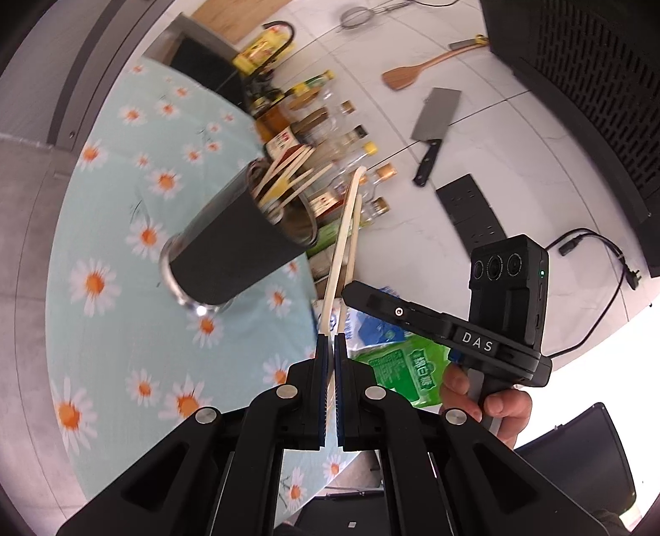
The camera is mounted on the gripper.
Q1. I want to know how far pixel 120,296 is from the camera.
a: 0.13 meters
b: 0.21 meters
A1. b: 0.21 meters

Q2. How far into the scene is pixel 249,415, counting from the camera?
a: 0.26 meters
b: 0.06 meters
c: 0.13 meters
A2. b: 0.06 meters

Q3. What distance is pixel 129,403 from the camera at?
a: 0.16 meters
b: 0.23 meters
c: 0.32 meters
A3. a: 0.16 meters

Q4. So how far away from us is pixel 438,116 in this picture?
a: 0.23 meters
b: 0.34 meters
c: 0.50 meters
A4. c: 0.50 meters

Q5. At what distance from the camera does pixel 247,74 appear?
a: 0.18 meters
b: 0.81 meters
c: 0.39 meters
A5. b: 0.81 meters

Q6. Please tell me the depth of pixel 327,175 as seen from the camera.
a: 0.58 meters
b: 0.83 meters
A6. a: 0.58 meters

